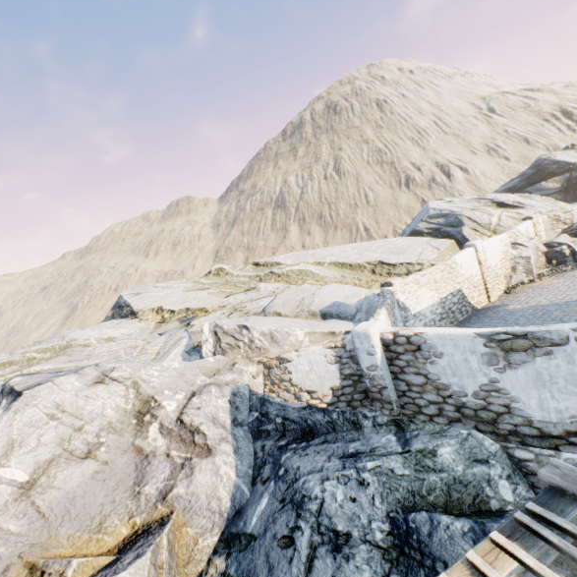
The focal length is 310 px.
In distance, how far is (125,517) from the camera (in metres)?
5.63

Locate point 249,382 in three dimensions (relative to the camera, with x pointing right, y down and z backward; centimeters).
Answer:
(-105, 251, -840)

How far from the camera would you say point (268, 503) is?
17.8 ft

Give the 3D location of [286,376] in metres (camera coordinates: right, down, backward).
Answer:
(-0.06, 2.56, -9.17)

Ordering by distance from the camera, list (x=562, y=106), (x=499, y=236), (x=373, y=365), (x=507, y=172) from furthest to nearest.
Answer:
(x=562, y=106), (x=507, y=172), (x=499, y=236), (x=373, y=365)

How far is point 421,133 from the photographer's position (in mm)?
60088

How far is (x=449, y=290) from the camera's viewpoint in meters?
15.0

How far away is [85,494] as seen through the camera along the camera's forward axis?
18.3 ft

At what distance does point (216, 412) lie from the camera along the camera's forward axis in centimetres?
711

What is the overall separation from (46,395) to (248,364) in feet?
15.8

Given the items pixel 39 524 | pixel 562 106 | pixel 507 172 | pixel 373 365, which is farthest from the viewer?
pixel 562 106

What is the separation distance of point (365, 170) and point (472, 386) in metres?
59.7

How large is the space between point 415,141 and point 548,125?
66.1 ft

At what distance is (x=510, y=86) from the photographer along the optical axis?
7201cm

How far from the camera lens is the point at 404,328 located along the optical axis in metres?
7.65

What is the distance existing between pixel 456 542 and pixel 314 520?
199 cm

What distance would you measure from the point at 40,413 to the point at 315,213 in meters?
56.5

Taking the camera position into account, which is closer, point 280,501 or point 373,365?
point 280,501

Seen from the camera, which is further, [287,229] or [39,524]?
[287,229]

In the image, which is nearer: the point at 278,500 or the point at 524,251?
the point at 278,500

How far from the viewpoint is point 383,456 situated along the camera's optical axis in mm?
5601

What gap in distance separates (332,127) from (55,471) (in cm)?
8256

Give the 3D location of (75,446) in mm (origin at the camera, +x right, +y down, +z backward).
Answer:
(-4086, 3023, -6021)
